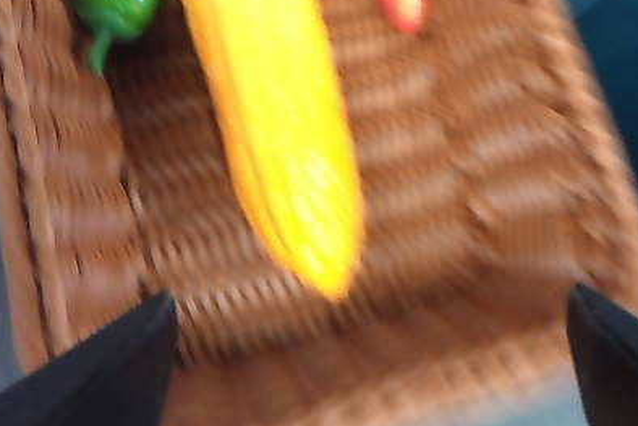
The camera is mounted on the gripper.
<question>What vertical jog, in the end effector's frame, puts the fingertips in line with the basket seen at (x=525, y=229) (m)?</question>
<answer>You'd move 0.061m down.</answer>
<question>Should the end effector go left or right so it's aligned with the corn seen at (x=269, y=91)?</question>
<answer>Left, that's it.</answer>
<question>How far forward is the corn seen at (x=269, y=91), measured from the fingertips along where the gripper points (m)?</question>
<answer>Still 0.131m.</answer>
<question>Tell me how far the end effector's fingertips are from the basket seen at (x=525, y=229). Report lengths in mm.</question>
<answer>About 166mm straight-line.</answer>
